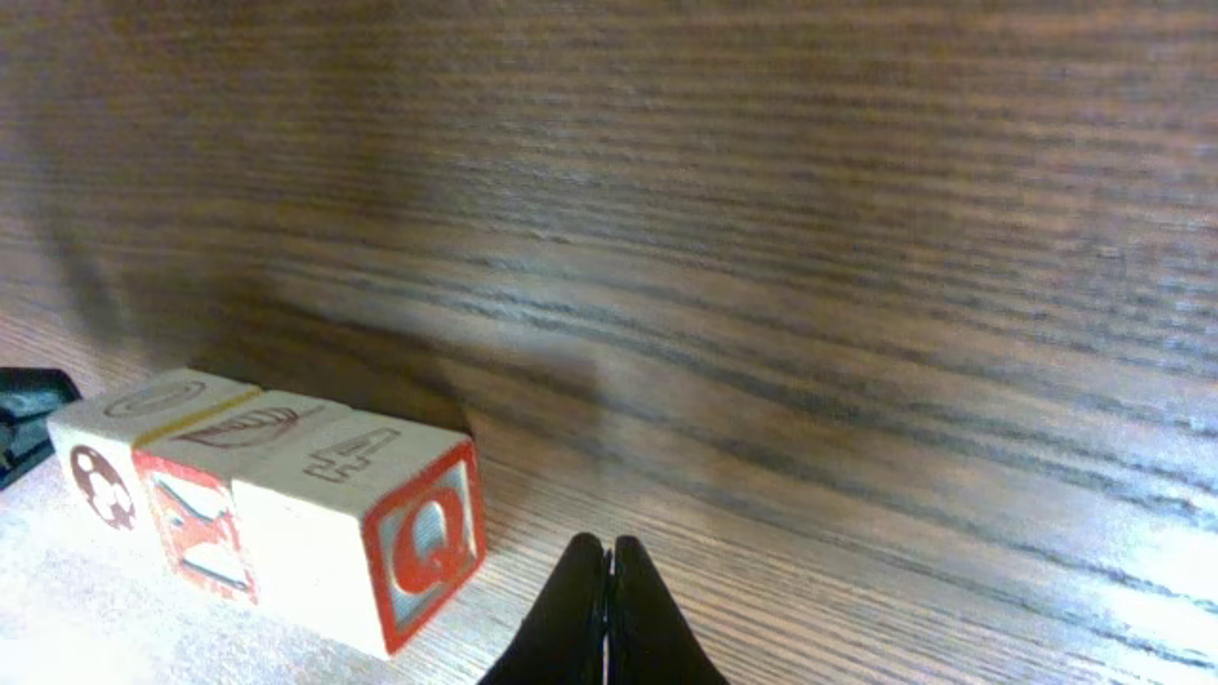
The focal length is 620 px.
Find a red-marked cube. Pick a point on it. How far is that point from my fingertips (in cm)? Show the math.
Where the fingertips would meet: at (602, 566), depth ≈ 9.5 cm
Red-marked cube: at (362, 501), depth ≈ 9.9 cm
Ahead = object depth − fingertip depth = 9.9 − 9.5 = 0.4 cm
Right of the fingertips ≈ -3.9 cm
Down from the fingertips ≈ -0.9 cm
Total distance = √(ahead² + right² + down²) = √(0.4² + (-3.9)² + (-0.9)²) = 4.0 cm
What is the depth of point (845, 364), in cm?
8.5
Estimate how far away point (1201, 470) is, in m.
0.07
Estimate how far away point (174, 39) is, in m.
0.12
